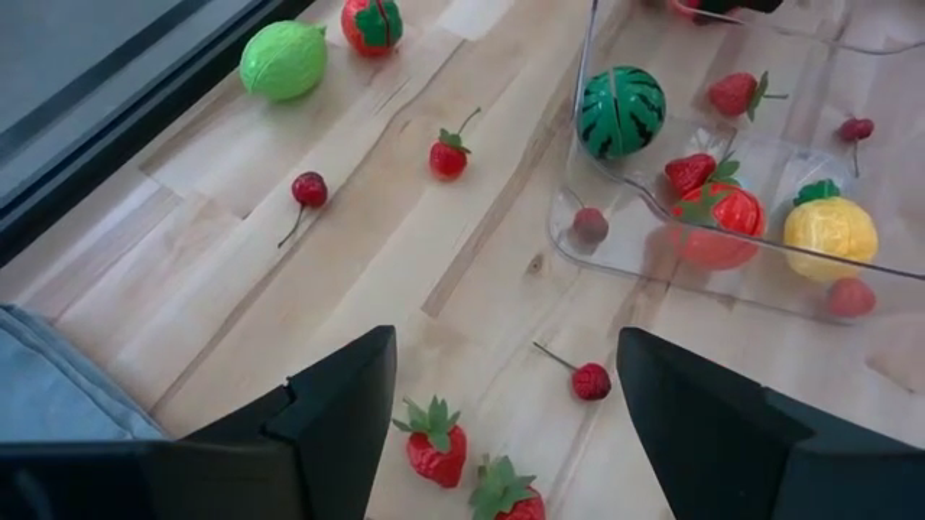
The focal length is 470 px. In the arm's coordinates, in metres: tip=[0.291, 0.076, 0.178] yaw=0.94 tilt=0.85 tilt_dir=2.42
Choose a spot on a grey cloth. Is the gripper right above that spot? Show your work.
Grey cloth: pixel (59, 390)
Where the gripper would land: (458, 438)
Offset right in the picture ≈ -0.208 m
Offset up in the picture ≈ 0.022 m
Picture right, in the arm's axes = (cos(yaw), sin(yaw)) = (cos(0.94), sin(0.94)) = (0.590, 0.808)
Picture up, in the arm's axes = (-sin(yaw), cos(yaw)) = (-0.808, 0.590)
Move = offset right * picture right + offset up * picture up = -0.208 * (0.590, 0.808) + 0.022 * (-0.808, 0.590) = (-0.140, -0.155) m
Target = tip + move = (0.291, 0.076) + (-0.140, -0.155) = (0.151, -0.079) m
Distance to move = sqrt((-0.140)^2 + (-0.155)^2) = 0.209 m
Lined up (within 0.02 m)? 0.209 >= 0.02, so no
